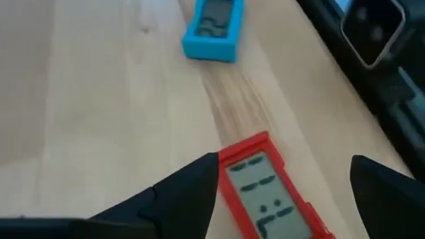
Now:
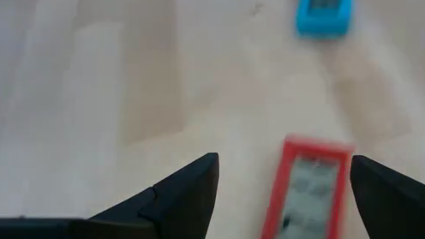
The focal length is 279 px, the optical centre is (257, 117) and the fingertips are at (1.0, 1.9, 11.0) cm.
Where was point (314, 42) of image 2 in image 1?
[202, 65]
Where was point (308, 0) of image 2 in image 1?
[198, 21]
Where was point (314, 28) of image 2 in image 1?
[202, 50]
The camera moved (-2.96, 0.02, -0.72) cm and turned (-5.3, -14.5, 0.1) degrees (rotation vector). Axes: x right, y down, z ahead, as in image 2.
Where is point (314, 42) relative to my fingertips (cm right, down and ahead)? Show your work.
Match in image 1: (202, 65)
Lens distortion: small
With the camera's turn undone = (202, 65) rotated by (5.3, 14.5, -0.1) degrees = (273, 39)
Disparity in x = 273 - 314 = -41 px
Pixels from centre = 273 - 257 = 16 px
Depth = (focal length * move right - pixels from centre * move ahead) / disparity = (279 * (-2.96) - 16 * (-0.72)) / (-41) = (-825.84 - (-11.52)) / (-41) = -814.32 / (-41) = 19.9 cm
Right of the camera = (x - centre x) * depth / focal length = (314 - 257) * 19.9 / 279 = 4.1 cm
Down from the camera = (y - centre y) * depth / focal length = (42 - 117) * 19.9 / 279 = -5.3 cm
From the fingertips = (right, down, depth) - fingertips = (4.1, -5.3, 19.9) - (1.0, 1.9, 11.0) = (3.1, -7.2, 8.9) cm
Between the fingers? no
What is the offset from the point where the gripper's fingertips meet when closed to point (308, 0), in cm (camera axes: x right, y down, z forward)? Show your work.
Match in image 1: (198, 21)
Lens distortion: small
With the camera's turn undone = (198, 21) rotated by (5.3, 14.5, -0.1) degrees = (268, -7)
Disparity in x = 268 - 308 = -40 px
Pixels from centre = 268 - 257 = 11 px
Depth = (focal length * move right - pixels from centre * move ahead) / disparity = (279 * (-2.96) - 11 * (-0.72)) / (-40) = (-825.84 - (-7.92)) / (-40) = -817.92 / (-40) = 20.4 cm
Right of the camera: about 3.8 cm
Down from the camera: about -8.7 cm
From the fingertips = (right, down, depth) - fingertips = (3.8, -8.7, 20.4) - (1.0, 1.9, 11.0) = (2.8, -10.6, 9.4) cm
Between the fingers? no
